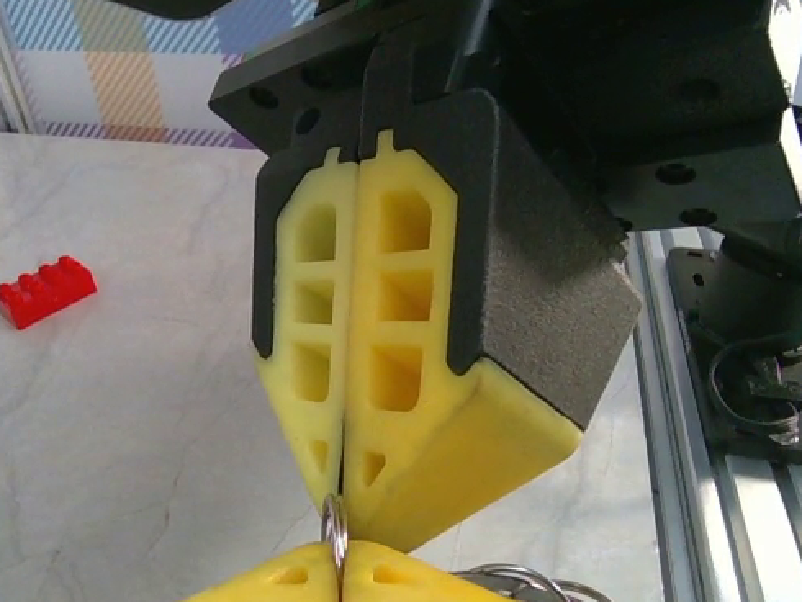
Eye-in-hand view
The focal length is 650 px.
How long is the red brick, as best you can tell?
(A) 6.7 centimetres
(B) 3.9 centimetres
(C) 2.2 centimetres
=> (A) 6.7 centimetres
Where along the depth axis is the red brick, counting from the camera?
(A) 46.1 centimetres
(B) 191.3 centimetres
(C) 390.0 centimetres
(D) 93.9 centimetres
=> (A) 46.1 centimetres
